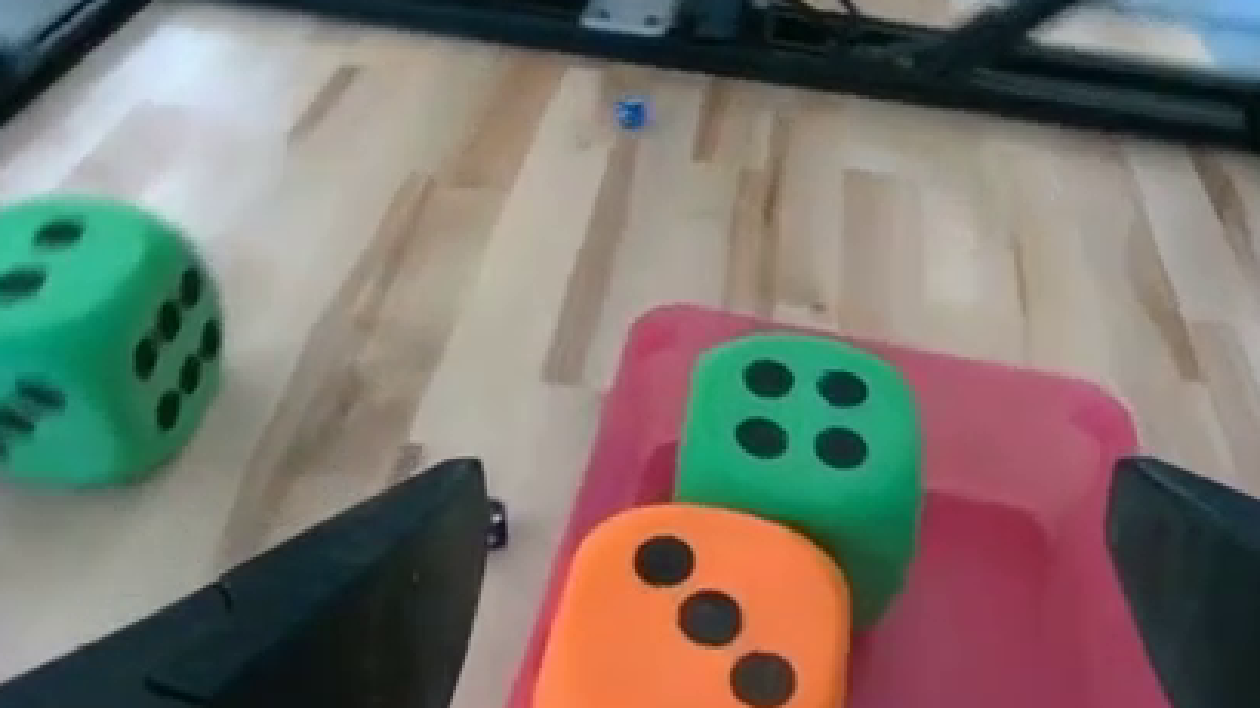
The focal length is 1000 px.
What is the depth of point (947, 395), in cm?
37.7
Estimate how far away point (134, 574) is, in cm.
34.6
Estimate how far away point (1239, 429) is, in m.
0.454
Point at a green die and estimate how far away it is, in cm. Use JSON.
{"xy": [50, 330], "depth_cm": 32.1}
